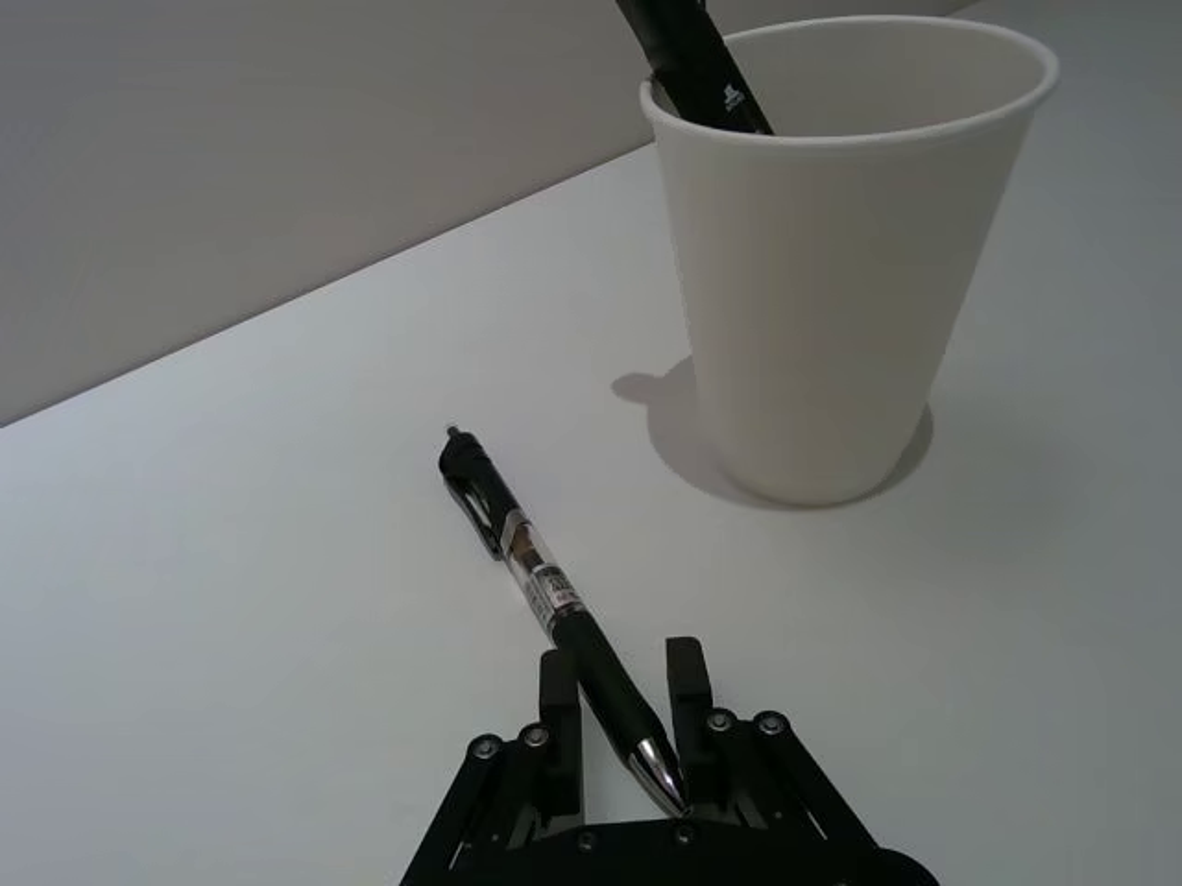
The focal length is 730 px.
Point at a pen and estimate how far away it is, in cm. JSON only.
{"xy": [634, 728], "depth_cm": 18.3}
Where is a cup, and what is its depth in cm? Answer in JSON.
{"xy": [832, 231], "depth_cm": 15.9}
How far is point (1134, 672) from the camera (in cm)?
19.0
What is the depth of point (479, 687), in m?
0.210
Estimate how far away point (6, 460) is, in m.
0.278
